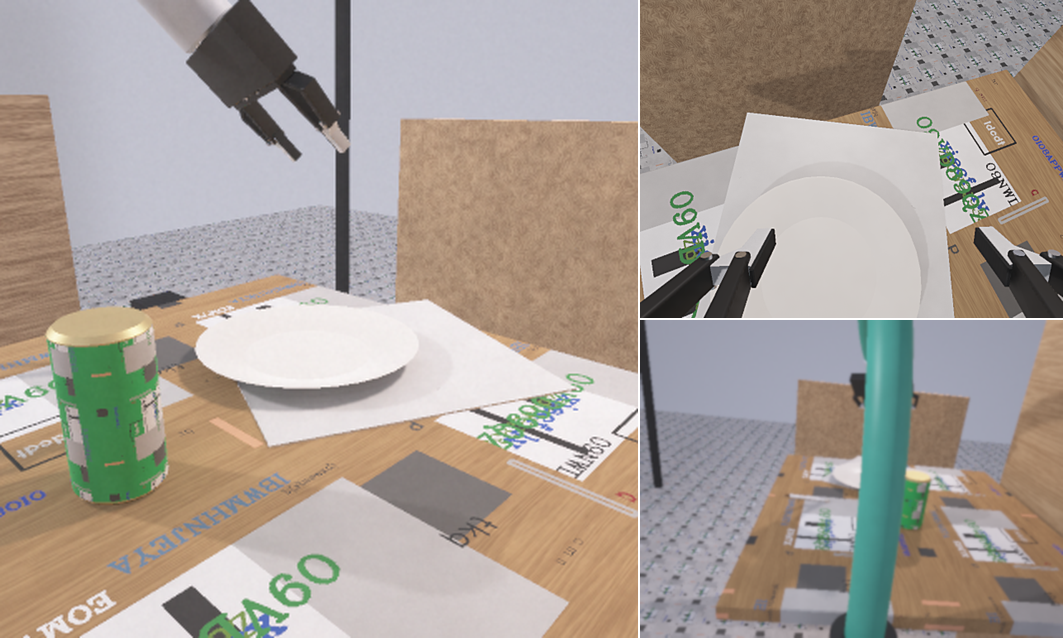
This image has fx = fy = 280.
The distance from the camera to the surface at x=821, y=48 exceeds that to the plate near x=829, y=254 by 38.9 cm.
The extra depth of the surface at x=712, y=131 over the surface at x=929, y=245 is 48.1 cm.
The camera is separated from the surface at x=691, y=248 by 32.9 cm.
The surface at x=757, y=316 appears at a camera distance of 30.0 cm.
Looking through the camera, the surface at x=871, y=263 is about 34.1 cm away.
